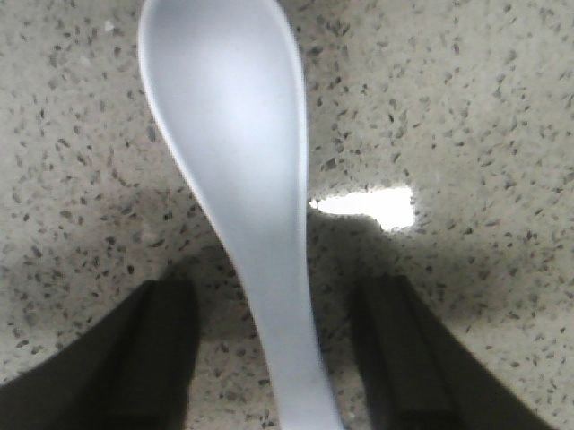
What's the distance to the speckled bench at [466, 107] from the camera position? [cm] approx. 12.8 cm
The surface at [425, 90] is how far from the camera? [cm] approx. 12.7 cm
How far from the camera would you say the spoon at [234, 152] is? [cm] approx. 11.3 cm
